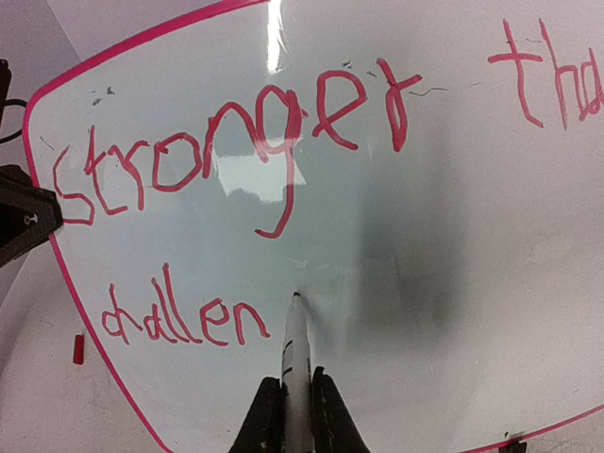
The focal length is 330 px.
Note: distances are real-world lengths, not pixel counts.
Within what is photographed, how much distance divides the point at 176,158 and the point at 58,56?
71.3 centimetres

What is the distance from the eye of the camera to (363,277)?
144 mm

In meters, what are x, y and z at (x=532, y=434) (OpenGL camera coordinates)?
(0.188, -0.164, -0.173)

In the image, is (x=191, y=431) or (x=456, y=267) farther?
(x=191, y=431)

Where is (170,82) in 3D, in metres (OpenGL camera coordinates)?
(-0.055, 0.064, -0.126)

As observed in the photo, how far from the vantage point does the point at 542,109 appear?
0.108 meters

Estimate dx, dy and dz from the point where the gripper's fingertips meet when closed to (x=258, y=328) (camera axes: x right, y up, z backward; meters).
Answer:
(-0.021, -0.001, -0.066)

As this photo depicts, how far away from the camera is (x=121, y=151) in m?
0.139

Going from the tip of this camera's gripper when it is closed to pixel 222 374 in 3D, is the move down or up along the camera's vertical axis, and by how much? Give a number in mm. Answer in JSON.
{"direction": "down", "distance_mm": 35}

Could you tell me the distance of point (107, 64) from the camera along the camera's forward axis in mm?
126

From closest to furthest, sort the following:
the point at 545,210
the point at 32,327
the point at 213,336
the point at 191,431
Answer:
the point at 545,210, the point at 213,336, the point at 191,431, the point at 32,327

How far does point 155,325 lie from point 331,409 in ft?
0.442

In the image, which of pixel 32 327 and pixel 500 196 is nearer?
pixel 500 196

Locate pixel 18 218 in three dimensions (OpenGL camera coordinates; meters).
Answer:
(-0.188, 0.006, -0.165)

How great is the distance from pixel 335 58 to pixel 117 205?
124 millimetres

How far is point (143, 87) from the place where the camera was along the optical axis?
0.128 m

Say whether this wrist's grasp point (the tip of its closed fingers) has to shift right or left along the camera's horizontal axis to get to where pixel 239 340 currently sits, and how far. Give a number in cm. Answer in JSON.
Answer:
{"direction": "left", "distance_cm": 3.2}

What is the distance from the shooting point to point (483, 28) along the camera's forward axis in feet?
0.335

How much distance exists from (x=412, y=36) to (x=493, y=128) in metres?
0.051

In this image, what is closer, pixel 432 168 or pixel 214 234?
pixel 432 168

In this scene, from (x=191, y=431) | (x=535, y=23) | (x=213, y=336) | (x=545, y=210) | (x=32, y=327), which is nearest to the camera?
(x=535, y=23)

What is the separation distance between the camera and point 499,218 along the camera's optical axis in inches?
4.98

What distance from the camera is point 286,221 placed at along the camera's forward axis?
0.140 m

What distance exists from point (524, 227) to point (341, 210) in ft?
0.290

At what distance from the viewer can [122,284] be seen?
16.4 cm

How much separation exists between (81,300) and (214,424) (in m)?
0.123

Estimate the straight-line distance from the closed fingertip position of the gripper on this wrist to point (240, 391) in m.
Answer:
0.103
